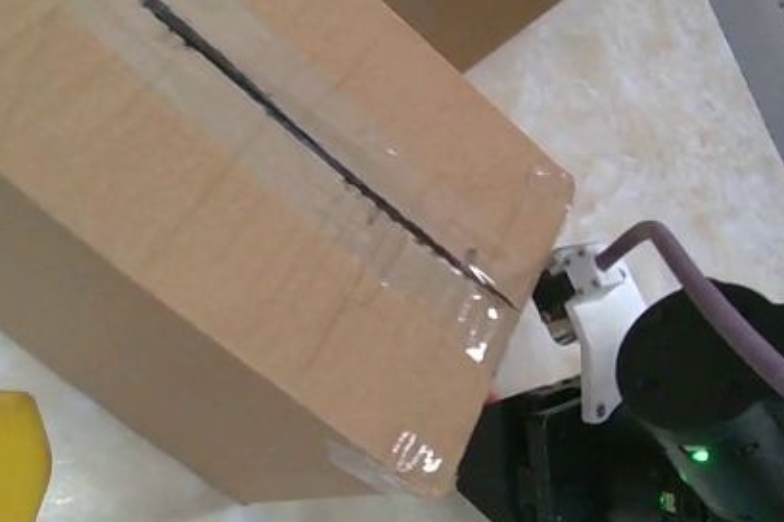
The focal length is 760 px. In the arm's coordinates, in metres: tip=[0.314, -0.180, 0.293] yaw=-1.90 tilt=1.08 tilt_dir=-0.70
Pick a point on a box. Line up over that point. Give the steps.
Box: at (117, 106)
Going straight down, the gripper lands at: (150, 501)
Gap right in the picture: about -0.028 m
Gap up in the picture: about 0.099 m
Picture right, in the arm's axes = (cos(yaw), sin(yaw)) = (cos(-1.90), sin(-1.90)) = (-0.323, -0.946)
Picture up, in the arm's axes = (-sin(yaw), cos(yaw)) = (0.946, -0.323)
Move = gap right * picture right + gap up * picture up = -0.028 * (-0.323, -0.946) + 0.099 * (0.946, -0.323) = (0.103, -0.005) m
Target = tip + move = (0.314, -0.180) + (0.103, -0.005) = (0.417, -0.185) m
Distance to move = sqrt(0.103^2 + (-0.005)^2) = 0.103 m
Already lined up (within 0.02 m)? 0.103 >= 0.02, so no
